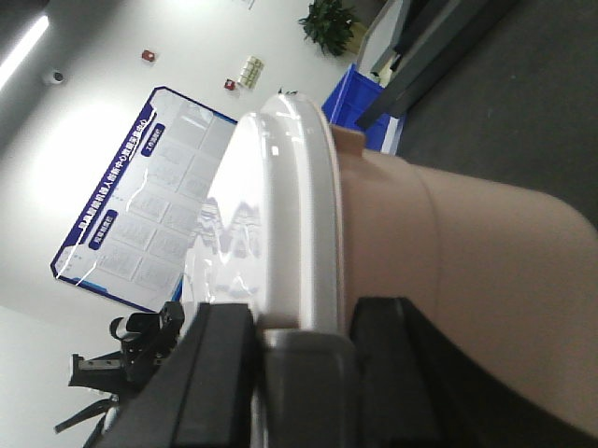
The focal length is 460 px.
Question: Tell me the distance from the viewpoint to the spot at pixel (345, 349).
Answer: 96 millimeters, roughly.

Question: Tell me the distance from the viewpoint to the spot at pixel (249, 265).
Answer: 119 millimeters, roughly.

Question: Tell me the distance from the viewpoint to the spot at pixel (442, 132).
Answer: 792 millimeters, roughly.

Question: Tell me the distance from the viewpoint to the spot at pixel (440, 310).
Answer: 134 millimeters, roughly.

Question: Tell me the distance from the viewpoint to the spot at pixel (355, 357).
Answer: 94 millimeters, roughly.

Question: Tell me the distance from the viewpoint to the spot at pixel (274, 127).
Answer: 135 millimeters, roughly.

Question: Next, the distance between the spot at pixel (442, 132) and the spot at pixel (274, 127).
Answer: I'd say 711 millimeters.

